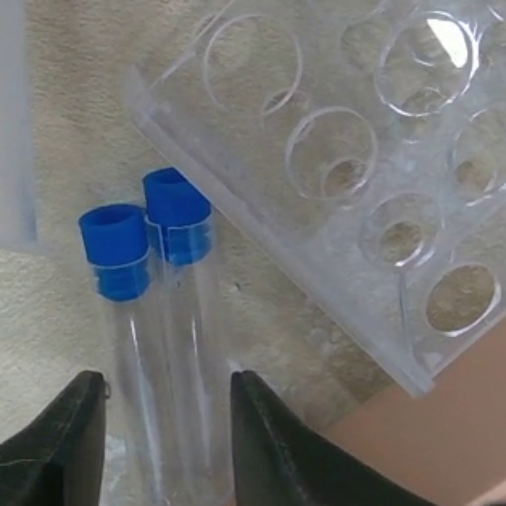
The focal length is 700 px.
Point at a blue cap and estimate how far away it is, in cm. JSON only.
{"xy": [111, 223], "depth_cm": 14.1}
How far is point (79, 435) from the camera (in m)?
0.112
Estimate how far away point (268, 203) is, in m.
0.146
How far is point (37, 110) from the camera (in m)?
0.132
